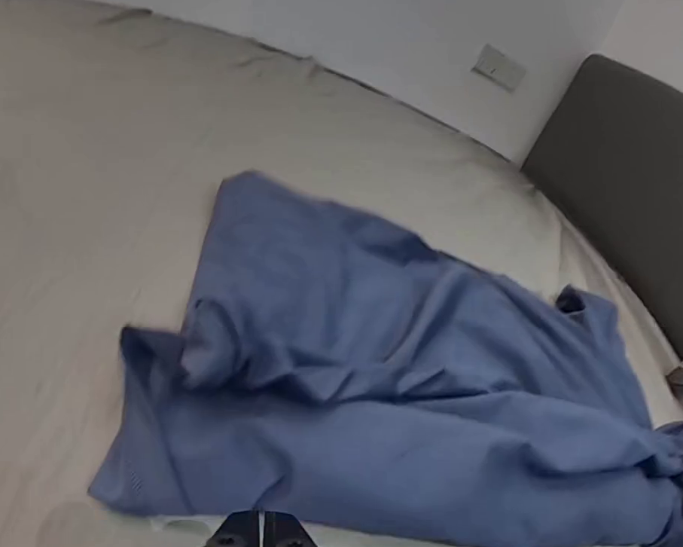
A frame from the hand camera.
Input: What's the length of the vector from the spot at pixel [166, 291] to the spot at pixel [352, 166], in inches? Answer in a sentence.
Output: Between the spot at pixel [166, 291] and the spot at pixel [352, 166], the distance is 15.6 inches.
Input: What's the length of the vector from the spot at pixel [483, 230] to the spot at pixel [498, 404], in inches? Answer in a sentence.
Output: Between the spot at pixel [483, 230] and the spot at pixel [498, 404], the distance is 16.1 inches.
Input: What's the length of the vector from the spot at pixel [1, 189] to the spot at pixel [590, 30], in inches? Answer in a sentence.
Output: Between the spot at pixel [1, 189] and the spot at pixel [590, 30], the distance is 64.0 inches.
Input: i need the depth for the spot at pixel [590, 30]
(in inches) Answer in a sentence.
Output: The spot at pixel [590, 30] lies at roughly 46.1 inches from the camera.
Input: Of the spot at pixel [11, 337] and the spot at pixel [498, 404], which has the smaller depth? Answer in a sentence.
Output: Between the spot at pixel [11, 337] and the spot at pixel [498, 404], the one more in the foreground is the spot at pixel [11, 337].
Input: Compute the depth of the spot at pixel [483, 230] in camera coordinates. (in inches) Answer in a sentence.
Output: The depth of the spot at pixel [483, 230] is 25.8 inches.
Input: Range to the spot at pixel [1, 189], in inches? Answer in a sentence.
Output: The image puts the spot at pixel [1, 189] at a depth of 10.3 inches.
